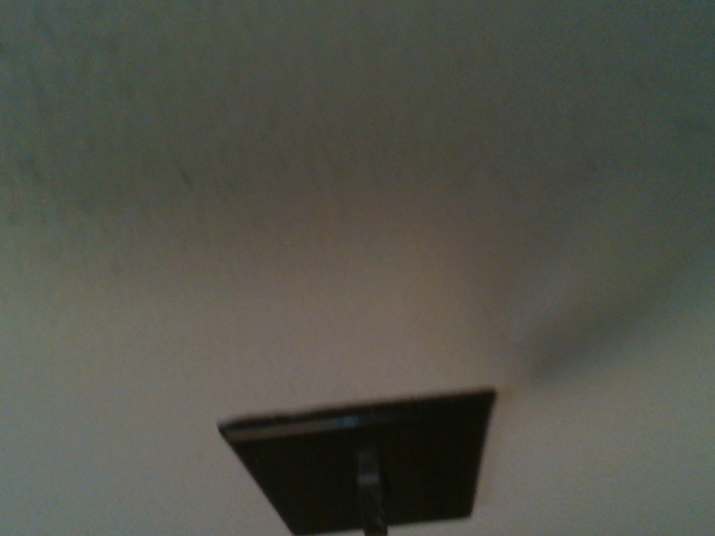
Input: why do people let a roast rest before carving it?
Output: resting helps the meat hold onto its juices so it stays moist when you slice it.
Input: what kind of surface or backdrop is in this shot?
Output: it's a plain, dim greyish-beige surface with some soft shadows on it.
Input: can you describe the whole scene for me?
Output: the photo is dim and grainy, and mostly shows a plain greyish-beige surface with soft shadows. near the bottom there's a dark, flat, four-sided object with a narrow dark stem or bar at its middle. nothing else stands out clearly.
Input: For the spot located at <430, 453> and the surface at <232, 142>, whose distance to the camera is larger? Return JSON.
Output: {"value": "spot located at <430, 453>"}
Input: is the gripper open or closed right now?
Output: can't tell, no clear fingers in view
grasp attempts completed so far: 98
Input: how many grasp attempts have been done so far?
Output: 98 attempts
